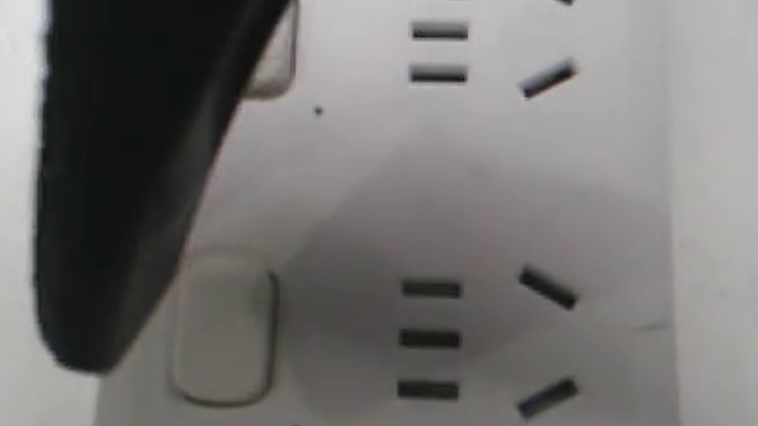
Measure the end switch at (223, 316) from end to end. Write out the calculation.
Real span ~ 1.7 cm
Edge pixels: (218, 405), (228, 256)
Apparent span = sqrt((228 - 218)**2 + (405 - 256)**2) = 149 px
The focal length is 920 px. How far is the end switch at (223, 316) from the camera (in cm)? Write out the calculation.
Distance from the camera = focal length * real span / apparent span = 920 * 1.7 / 149 = 10.5 cm
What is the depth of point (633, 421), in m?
0.103
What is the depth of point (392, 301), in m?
0.107
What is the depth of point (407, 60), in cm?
11.6
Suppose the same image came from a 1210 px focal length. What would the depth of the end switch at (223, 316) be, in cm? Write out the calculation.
Distance from the camera = focal length * real span / apparent span = 1210 * 1.7 / 149 = 13.8 cm
